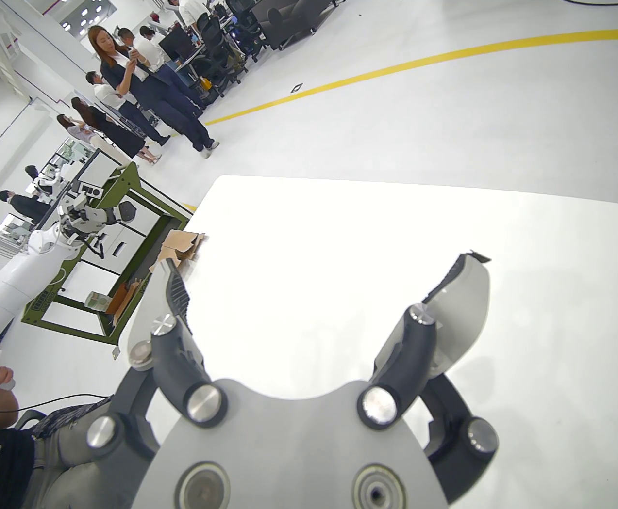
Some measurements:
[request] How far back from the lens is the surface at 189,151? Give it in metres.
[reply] 3.032
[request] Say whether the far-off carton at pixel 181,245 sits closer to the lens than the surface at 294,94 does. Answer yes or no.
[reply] Yes
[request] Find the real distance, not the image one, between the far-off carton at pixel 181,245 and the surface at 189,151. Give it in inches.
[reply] 121.2
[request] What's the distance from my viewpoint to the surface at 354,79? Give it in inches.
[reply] 70.4
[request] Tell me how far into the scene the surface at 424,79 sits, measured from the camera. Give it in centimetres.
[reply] 138.7
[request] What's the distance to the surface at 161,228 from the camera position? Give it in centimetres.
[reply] 126.8
